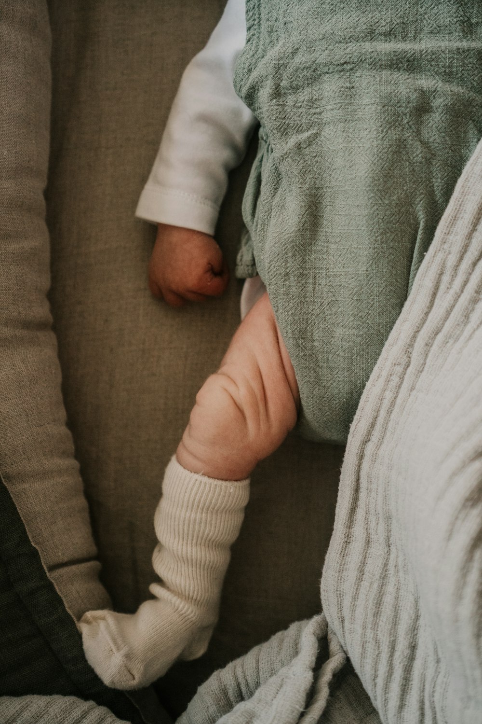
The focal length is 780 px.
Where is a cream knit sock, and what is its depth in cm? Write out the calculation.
Position in the image: (180, 586)
Endpoints: (120, 688), (224, 481)
Size in the image = sqrt((224 - 120)^2 + (688 - 481)^2) = 232 px
Actual size: about 11.2 cm
Depth = focal length * actual size / size in the image = 780 * 11.2 / 232 = 37.7 cm
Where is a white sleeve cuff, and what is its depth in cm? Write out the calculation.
Position in the image: (177, 208)
Endpoints: (139, 199), (217, 218)
Size in the image = sqrt((217 - 139)^2 + (218 - 199)^2) = 80 px
Actual size: about 4.3 cm
Depth = focal length * actual size / size in the image = 780 * 4.3 / 80 = 41.9 cm
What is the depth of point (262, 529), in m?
0.428
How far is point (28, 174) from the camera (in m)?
0.401
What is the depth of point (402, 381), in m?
0.350
